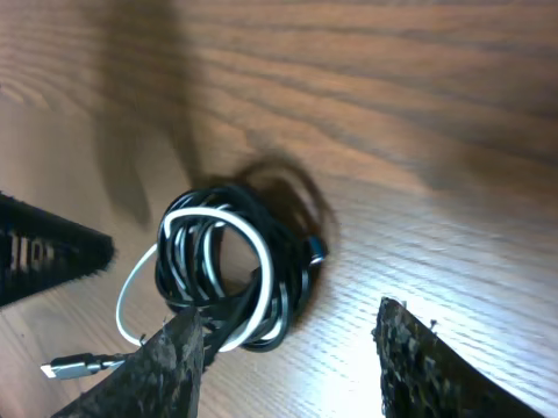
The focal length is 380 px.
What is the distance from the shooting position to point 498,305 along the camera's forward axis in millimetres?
131

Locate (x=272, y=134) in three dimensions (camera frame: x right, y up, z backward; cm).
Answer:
(-0.3, 3.7, -18.6)

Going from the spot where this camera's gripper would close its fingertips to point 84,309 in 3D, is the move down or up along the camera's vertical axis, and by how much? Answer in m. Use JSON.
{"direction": "down", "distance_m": 0.049}

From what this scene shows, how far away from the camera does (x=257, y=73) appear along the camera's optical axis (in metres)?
0.190

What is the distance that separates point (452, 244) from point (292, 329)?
87 mm

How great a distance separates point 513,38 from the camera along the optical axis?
0.407ft

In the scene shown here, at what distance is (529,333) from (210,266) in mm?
143

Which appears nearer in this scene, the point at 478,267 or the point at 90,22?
the point at 478,267

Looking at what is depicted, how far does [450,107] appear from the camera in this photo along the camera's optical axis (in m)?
0.137

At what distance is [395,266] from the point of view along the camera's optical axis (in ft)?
0.500

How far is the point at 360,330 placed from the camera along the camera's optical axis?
163 mm

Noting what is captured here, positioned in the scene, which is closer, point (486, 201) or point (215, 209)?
point (486, 201)

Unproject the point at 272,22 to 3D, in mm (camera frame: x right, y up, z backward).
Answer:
(-3, 91, -183)

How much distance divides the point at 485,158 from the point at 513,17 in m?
0.047

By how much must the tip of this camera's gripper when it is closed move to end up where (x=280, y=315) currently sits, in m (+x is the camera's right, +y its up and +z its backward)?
(0.001, -0.012, -0.071)

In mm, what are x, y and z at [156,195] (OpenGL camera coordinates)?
(-80, 9, -245)

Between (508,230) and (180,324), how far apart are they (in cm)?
11.1

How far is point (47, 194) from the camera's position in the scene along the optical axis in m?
0.345

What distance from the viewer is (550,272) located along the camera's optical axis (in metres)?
0.121

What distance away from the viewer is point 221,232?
211mm

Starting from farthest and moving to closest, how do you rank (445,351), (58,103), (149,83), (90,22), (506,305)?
(58,103)
(90,22)
(149,83)
(506,305)
(445,351)

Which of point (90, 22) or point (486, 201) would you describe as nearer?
point (486, 201)

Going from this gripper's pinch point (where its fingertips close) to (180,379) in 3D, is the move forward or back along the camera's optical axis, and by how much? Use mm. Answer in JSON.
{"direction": "back", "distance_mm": 19}

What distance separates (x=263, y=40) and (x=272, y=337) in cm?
14.4

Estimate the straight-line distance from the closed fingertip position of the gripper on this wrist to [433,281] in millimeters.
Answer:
77

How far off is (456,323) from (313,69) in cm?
12.2

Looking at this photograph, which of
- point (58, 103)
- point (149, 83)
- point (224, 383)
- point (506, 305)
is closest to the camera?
point (506, 305)
